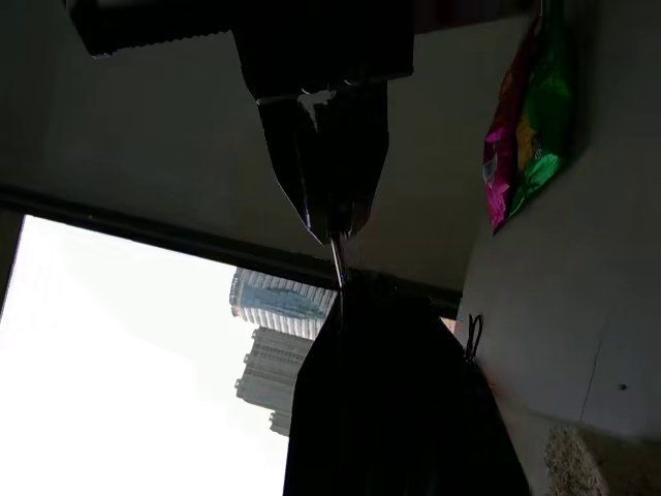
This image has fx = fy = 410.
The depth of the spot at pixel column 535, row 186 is 0.39 m.
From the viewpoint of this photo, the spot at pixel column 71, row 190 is 0.86 m away.
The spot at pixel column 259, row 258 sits 0.81 m from the camera.
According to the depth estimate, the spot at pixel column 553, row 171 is 0.37 m from the camera.
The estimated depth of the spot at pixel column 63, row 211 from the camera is 0.86 m.
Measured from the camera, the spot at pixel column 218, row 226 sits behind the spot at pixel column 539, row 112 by 0.45 m.
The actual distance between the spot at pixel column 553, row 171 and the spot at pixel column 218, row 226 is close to 0.62 m.
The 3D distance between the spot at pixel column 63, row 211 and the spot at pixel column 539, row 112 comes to 0.91 m.
